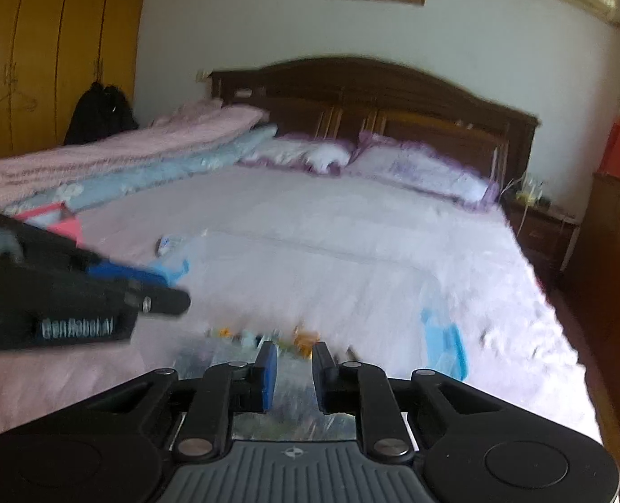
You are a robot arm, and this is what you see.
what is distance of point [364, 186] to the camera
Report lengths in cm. Maybe 136.3 cm.
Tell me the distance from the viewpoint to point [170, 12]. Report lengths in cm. 201.5 cm.
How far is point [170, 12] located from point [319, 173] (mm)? It comes to 2045 mm.
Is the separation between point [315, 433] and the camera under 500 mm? Yes.
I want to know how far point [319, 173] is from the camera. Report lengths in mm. 1465 mm from the camera.
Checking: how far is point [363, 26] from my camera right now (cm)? 166.0 cm or so.
